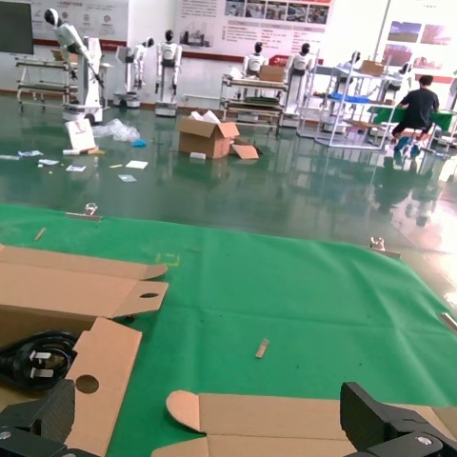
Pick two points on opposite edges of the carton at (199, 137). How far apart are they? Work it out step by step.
True span ≈ 58.5 cm
Endpoints: (180, 135), (230, 141)
Span in pixels = √((230 - 180)² + (141 - 135)²) = 50 px
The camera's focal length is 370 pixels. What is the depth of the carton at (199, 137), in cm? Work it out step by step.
Distance from the camera = focal length × true span / span in pixels = 370 × 58.5 / 50 = 432.9 cm
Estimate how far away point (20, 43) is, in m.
5.529
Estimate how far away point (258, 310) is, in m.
0.516
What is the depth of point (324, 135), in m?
5.382
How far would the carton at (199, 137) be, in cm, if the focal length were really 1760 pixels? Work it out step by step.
Distance from the camera = focal length × true span / span in pixels = 1760 × 58.5 / 50 = 2059.2 cm
